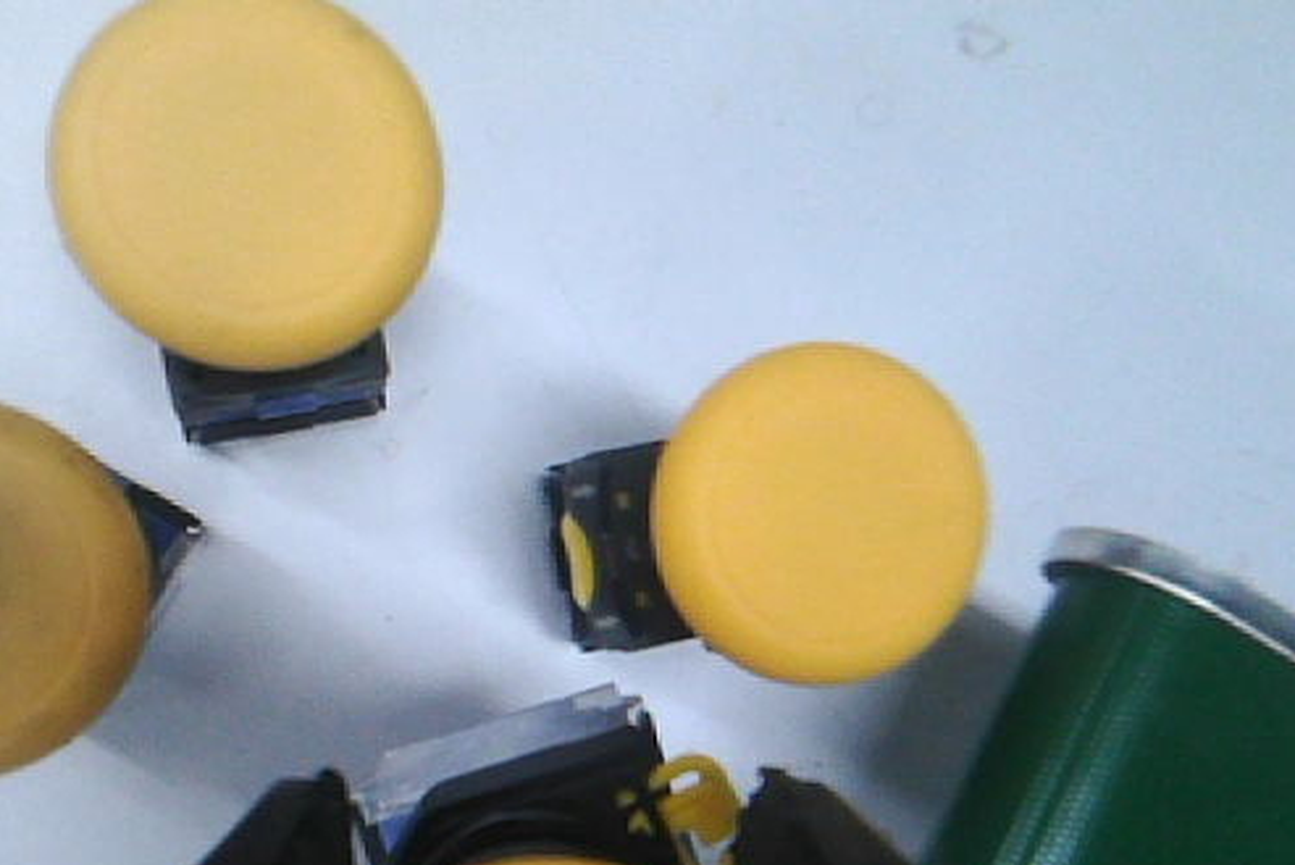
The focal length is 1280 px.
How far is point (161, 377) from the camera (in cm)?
20.2
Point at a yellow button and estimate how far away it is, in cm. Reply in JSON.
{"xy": [248, 182], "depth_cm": 13.0}
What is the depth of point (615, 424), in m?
0.216
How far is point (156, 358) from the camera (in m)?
0.202
